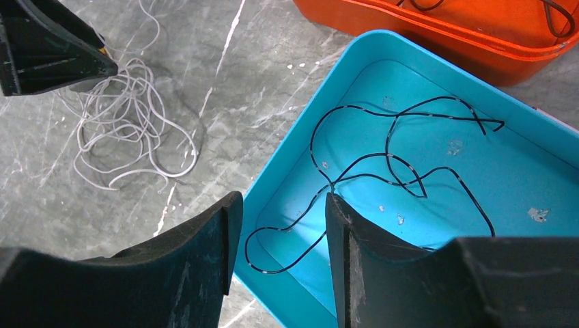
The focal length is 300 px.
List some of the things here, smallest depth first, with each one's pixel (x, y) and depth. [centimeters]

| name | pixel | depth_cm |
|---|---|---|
| orange plastic bin | [496, 61] | 16.2 |
| blue plastic bin | [524, 174] | 18.7 |
| orange plastic bin | [523, 29] | 18.8 |
| white cable | [127, 106] | 31.8 |

